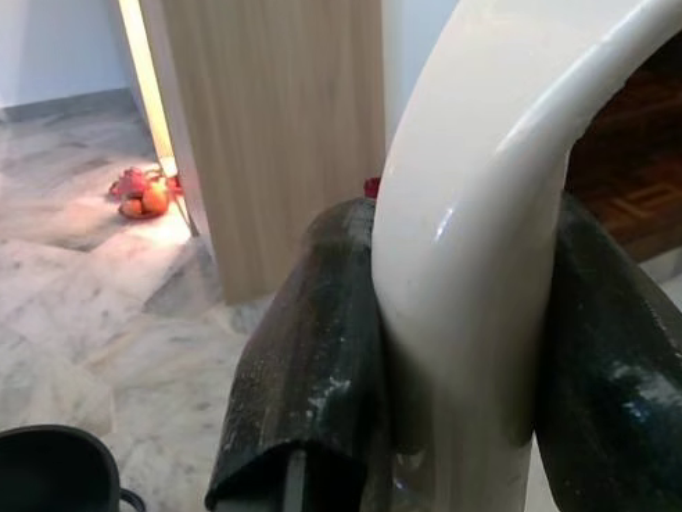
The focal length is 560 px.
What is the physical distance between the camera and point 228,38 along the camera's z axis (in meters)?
1.073

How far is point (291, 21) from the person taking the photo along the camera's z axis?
1100 millimetres

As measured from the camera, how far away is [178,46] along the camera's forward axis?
1049 millimetres

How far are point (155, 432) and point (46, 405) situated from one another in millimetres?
251

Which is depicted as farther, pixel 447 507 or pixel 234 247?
pixel 234 247

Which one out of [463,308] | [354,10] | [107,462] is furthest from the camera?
[354,10]

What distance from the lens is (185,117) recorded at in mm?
1125

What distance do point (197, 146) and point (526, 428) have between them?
115.8 centimetres

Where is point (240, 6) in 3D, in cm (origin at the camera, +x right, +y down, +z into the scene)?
(-19.0, -47.4, 105.1)

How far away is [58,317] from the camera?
1399 mm

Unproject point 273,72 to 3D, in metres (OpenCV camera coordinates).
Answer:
(-0.137, -0.376, 1.140)

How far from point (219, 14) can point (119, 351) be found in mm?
747

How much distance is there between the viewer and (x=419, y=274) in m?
0.058

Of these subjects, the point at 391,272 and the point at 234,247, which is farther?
the point at 234,247

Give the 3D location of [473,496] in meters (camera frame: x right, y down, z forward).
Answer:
(0.018, 0.032, 0.075)

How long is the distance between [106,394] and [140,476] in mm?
230

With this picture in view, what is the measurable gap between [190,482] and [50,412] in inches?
13.94

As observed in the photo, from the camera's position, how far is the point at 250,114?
1167 mm

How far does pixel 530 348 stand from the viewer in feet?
0.213

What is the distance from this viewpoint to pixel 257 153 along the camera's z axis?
1.216m

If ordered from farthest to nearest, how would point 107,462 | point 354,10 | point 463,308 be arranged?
point 354,10, point 107,462, point 463,308

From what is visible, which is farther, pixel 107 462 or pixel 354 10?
pixel 354 10

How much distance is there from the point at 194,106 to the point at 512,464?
3.721ft
